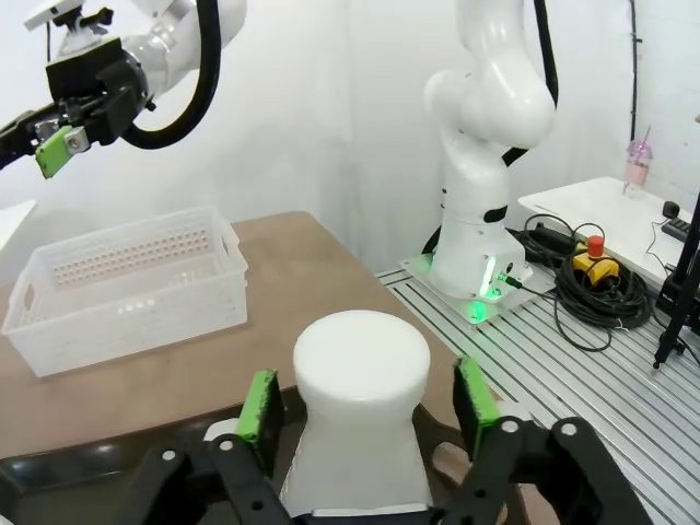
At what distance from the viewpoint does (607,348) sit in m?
0.603

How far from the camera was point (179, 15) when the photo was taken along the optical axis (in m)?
0.323

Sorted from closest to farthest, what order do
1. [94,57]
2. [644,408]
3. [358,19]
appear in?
[94,57] → [644,408] → [358,19]

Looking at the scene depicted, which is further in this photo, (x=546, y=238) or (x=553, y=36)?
(x=553, y=36)

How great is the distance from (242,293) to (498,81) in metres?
0.473

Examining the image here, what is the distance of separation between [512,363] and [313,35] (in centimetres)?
124.8

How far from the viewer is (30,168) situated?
0.883 m

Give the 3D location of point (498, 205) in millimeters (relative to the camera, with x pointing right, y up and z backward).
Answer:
(267, 112, -673)

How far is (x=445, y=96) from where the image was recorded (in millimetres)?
628

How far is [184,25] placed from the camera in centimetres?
32.9

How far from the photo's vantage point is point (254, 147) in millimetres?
1343

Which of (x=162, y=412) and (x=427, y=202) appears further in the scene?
(x=427, y=202)

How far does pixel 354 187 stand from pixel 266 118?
1.578 feet

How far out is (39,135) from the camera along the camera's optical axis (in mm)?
237

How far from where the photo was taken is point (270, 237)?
60.5cm

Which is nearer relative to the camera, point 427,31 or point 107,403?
point 107,403

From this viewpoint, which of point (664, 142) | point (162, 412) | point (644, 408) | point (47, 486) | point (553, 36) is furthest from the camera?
point (664, 142)

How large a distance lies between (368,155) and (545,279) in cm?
99.1

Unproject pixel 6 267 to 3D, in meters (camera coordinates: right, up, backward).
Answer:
(-1.075, 0.001, -0.904)

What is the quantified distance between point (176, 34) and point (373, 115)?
1274 millimetres

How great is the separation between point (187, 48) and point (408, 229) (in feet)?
4.992

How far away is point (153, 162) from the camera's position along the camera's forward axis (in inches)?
45.64

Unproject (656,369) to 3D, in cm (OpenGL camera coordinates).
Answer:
(52.7, -17.4, -51.8)
